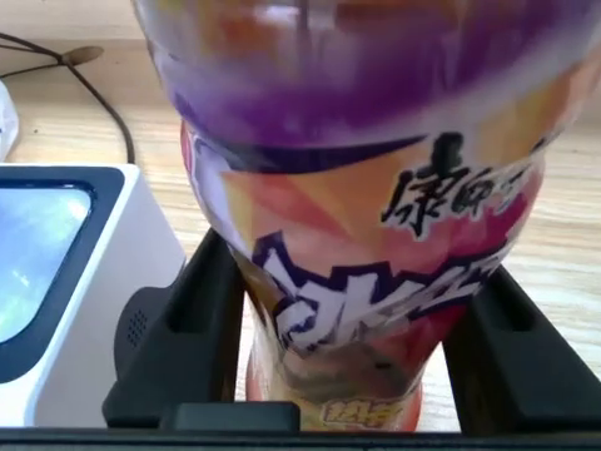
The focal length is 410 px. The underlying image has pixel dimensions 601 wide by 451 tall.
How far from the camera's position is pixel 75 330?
142mm

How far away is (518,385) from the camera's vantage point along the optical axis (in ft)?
0.225

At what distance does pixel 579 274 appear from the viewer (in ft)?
0.666

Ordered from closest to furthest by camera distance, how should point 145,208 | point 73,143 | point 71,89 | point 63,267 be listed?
point 63,267, point 145,208, point 73,143, point 71,89

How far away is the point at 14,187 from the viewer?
186 millimetres

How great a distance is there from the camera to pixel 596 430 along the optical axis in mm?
64

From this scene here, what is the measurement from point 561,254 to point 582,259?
0.033ft

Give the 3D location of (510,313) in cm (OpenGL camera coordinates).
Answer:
(4.4, -1.9, -8.5)

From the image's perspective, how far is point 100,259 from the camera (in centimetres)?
15.5

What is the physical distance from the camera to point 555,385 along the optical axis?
69 mm

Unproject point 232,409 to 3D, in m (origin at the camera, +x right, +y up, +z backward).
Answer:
(-0.011, -0.028, -0.063)

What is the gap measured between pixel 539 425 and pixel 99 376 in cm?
14.6

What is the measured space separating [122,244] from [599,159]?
0.282 m

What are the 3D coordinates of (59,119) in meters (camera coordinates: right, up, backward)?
(-0.215, 0.094, -0.367)

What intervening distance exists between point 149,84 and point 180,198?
0.568 ft

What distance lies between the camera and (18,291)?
0.150 metres

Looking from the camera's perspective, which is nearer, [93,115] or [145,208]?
[145,208]

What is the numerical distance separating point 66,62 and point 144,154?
22.7 cm

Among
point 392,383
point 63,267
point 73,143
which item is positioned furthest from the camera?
point 73,143

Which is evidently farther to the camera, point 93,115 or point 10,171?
point 93,115

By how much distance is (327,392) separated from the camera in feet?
0.310

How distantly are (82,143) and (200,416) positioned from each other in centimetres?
33.2

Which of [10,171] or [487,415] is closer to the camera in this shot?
[487,415]
